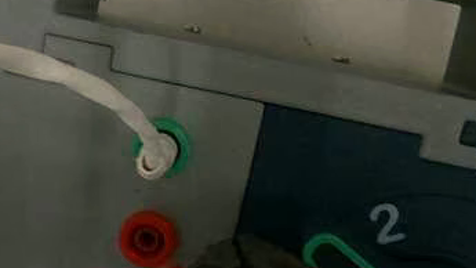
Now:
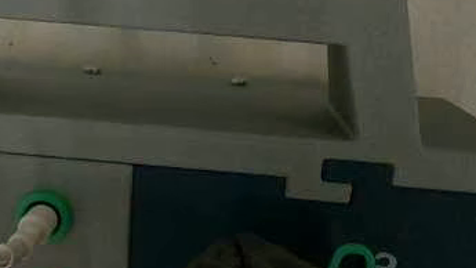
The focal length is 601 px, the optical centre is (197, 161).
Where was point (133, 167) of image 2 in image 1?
[264, 106]
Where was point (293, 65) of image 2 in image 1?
[390, 54]
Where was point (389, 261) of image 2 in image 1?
out of view
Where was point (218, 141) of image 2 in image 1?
[359, 88]
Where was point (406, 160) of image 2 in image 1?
out of view
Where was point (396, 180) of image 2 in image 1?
out of view
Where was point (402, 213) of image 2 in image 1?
out of view
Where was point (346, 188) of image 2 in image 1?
out of view
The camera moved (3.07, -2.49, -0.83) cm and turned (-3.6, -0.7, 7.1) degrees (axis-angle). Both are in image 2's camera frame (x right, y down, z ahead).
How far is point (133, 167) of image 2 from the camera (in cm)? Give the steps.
Same point in image 1: (264, 106)
Lens distortion: small
With the camera's turn undone = (264, 106) rotated by (3.6, 0.7, -7.1) degrees = (262, 59)
Shift in x = 262 - 133 = 129 px
Pixels from centre = 262 - 197 = 65 px
Depth = (focal length * move right - pixels from centre * move ahead) / shift = (601 * 3.07 - 65 * (-0.83)) / 129 = (1845.07 - (-53.95)) / 129 = 1899.02 / 129 = 14.7 cm
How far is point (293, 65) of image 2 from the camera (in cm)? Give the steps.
Same point in image 1: (390, 54)
Lens distortion: small
With the camera's turn undone = (390, 54) rotated by (3.6, 0.7, -7.1) degrees = (384, -10)
Shift in x = 384 - 293 = 91 px
Pixels from centre = 384 - 197 = 187 px
Depth = (focal length * move right - pixels from centre * move ahead) / shift = (601 * 3.07 - 187 * (-0.83)) / 91 = (1845.07 - (-155.21)) / 91 = 2000.28 / 91 = 22.0 cm
